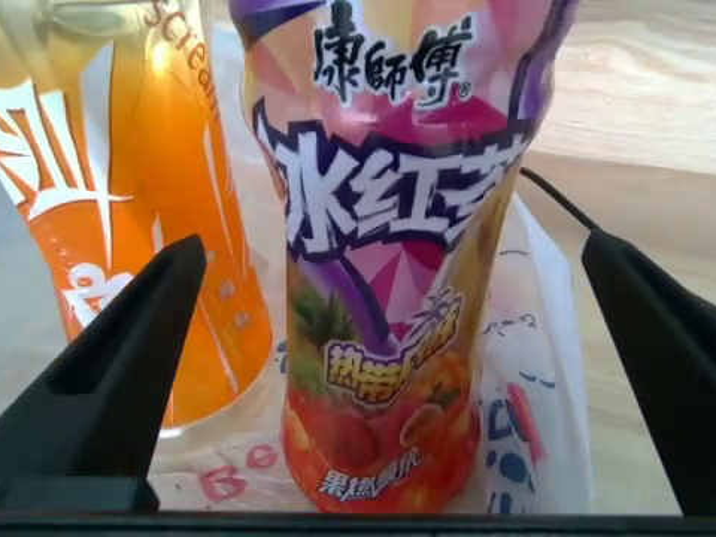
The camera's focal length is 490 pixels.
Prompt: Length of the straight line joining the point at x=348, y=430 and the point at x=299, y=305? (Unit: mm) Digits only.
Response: 39

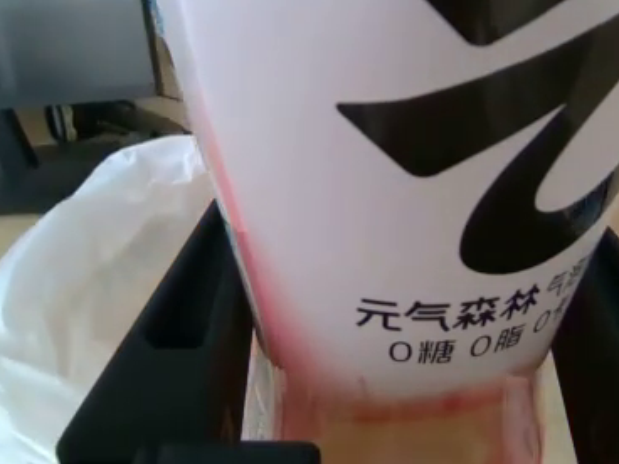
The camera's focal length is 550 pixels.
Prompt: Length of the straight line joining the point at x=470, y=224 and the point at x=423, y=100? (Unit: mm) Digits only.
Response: 17

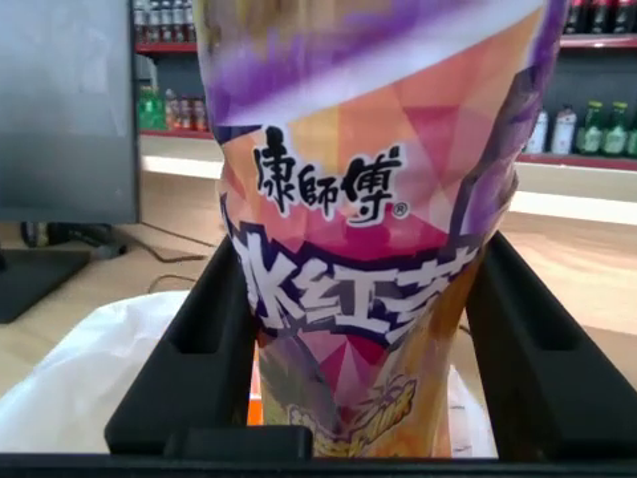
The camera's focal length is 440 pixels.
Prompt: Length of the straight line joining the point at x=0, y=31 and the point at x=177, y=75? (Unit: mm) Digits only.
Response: 1899

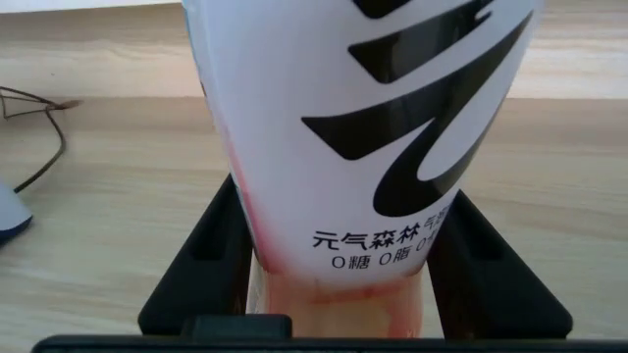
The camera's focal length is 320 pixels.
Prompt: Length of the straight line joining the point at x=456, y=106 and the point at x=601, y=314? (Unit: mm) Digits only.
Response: 226

